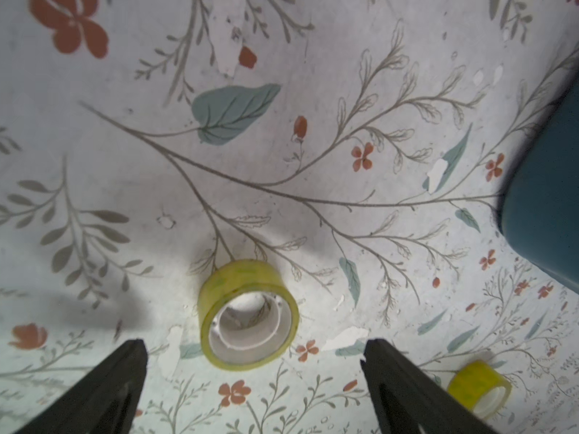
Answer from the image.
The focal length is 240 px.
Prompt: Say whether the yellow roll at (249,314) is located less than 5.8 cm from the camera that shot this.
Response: no

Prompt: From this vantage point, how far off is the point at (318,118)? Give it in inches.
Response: About 3.9 in from the camera.

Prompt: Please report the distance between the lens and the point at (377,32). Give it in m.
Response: It's 0.096 m away.

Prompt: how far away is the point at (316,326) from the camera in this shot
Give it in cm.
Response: I'd estimate 13.8 cm.

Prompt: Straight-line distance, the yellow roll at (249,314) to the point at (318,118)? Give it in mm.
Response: Best guess: 89 mm.

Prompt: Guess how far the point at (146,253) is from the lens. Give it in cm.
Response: Its depth is about 8.8 cm.

